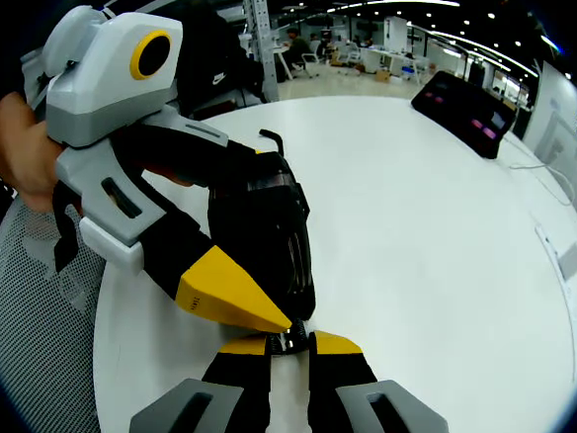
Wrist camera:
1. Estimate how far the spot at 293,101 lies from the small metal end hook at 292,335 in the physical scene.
44.9cm
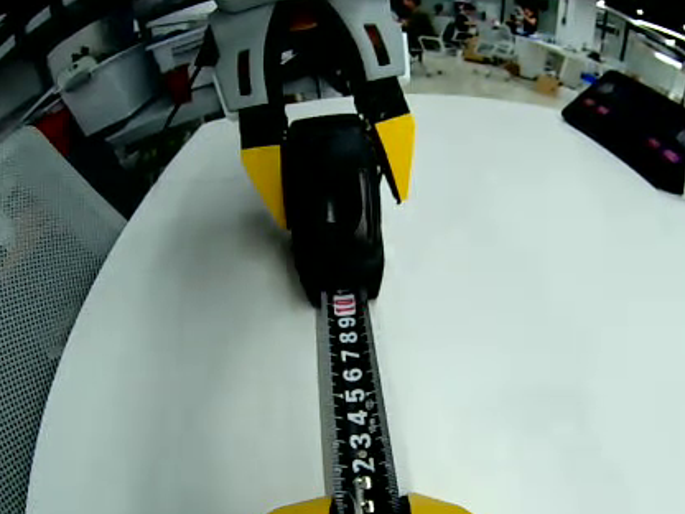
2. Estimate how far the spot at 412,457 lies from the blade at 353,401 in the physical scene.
3.4cm
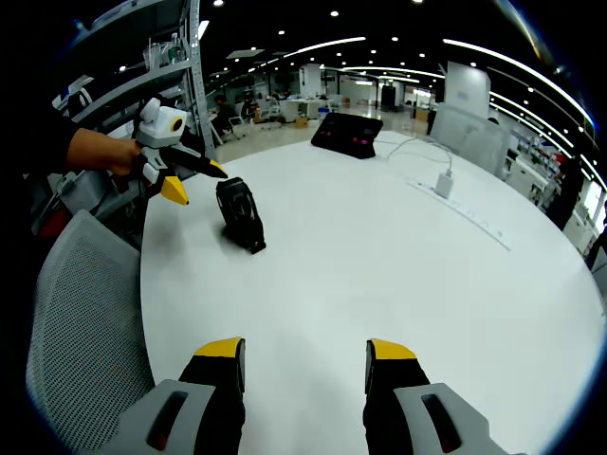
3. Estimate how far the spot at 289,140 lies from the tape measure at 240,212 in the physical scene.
302.2cm
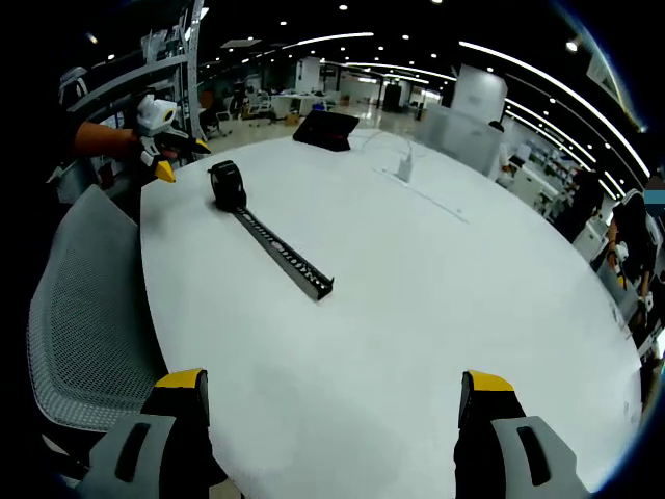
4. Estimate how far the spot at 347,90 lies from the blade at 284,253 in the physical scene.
586.2cm
